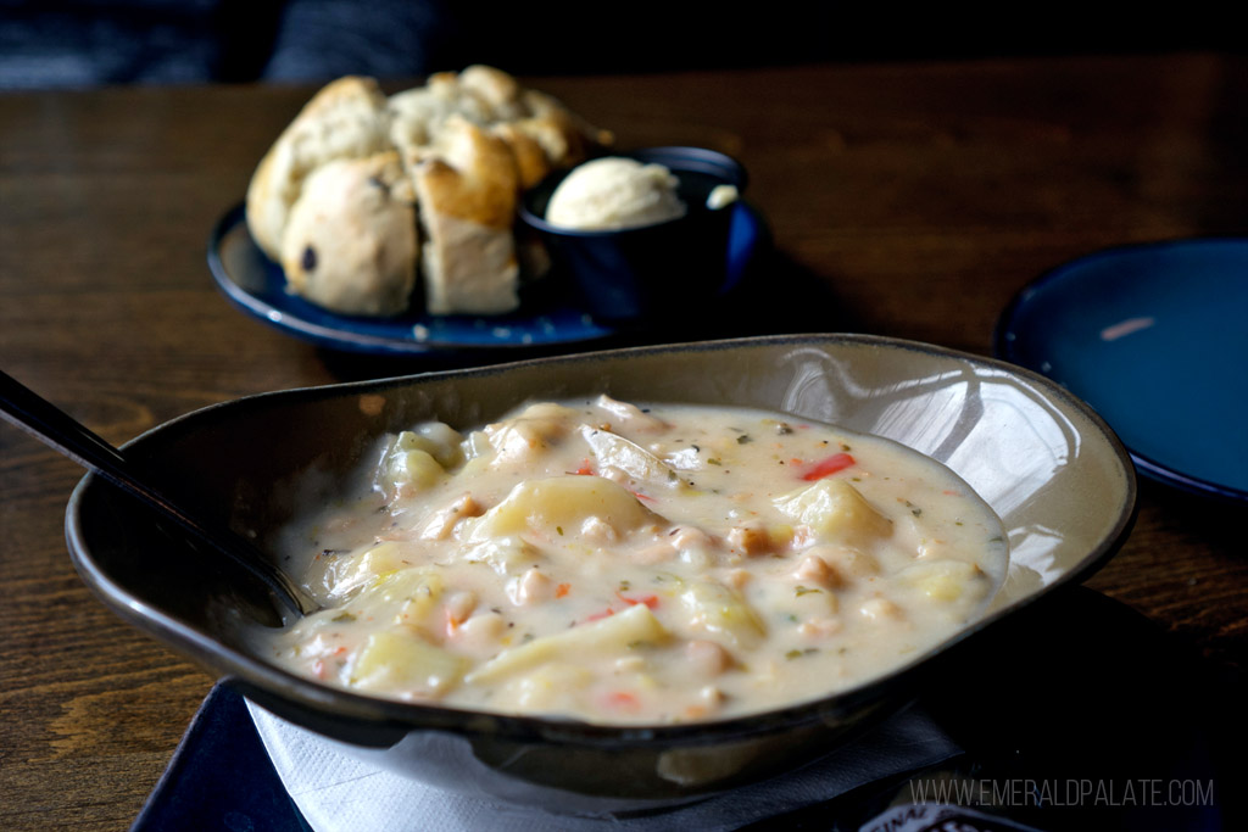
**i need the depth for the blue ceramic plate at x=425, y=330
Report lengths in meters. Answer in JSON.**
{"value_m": 0.554}

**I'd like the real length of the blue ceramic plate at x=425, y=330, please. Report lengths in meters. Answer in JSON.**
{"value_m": 0.162}

